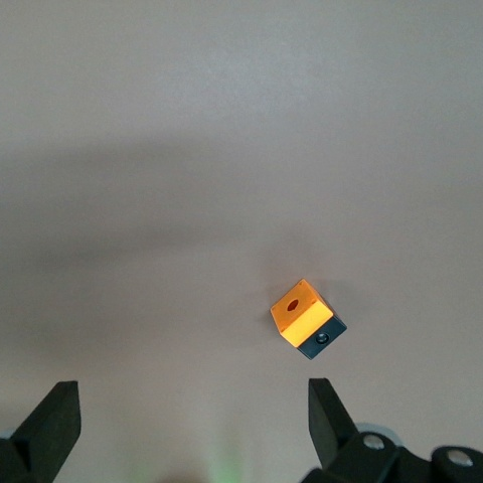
### Estimate the orange cube located at (307, 320)'s real width, not how big it looks in the image. Answer in cm. Return JSON.
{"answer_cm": 9.1}

